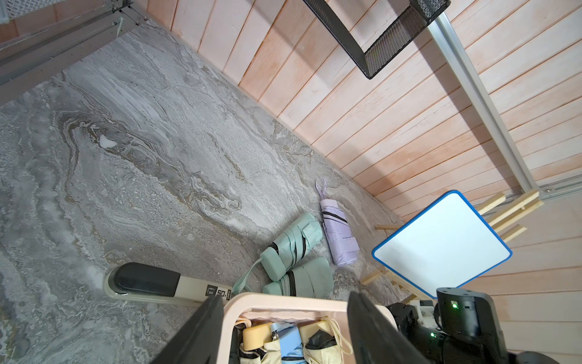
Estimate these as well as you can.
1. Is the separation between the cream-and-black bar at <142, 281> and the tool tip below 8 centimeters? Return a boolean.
False
